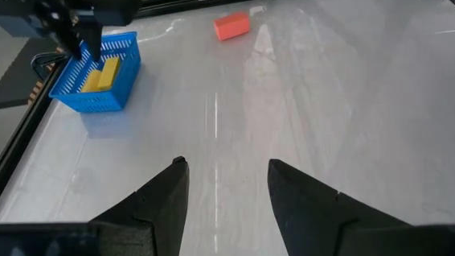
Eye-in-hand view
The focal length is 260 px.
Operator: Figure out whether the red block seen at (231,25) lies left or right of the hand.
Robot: Right.
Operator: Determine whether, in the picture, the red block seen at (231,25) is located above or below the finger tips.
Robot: Above.
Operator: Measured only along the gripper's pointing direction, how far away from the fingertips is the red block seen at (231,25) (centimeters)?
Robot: Roughly 41.6 cm.
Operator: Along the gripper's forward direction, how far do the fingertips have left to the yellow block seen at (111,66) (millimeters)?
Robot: Roughly 370 mm.
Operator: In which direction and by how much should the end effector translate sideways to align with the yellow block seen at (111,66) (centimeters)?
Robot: 17.9 cm to the left.
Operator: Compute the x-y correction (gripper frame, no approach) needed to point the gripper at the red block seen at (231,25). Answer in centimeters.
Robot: 3.5 cm to the right / 6.2 cm up.
